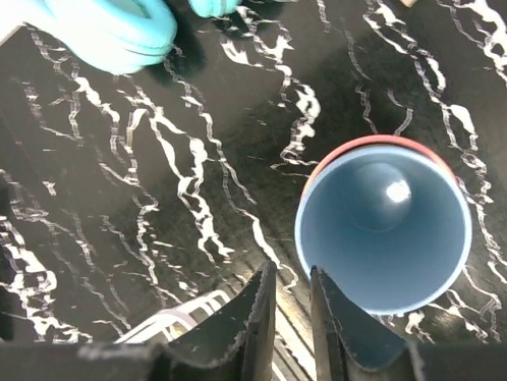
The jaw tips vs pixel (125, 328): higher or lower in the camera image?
higher
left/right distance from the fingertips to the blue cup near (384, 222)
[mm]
67 mm right
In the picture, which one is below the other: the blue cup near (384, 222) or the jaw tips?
the jaw tips
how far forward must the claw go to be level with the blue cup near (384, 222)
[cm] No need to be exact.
11 cm
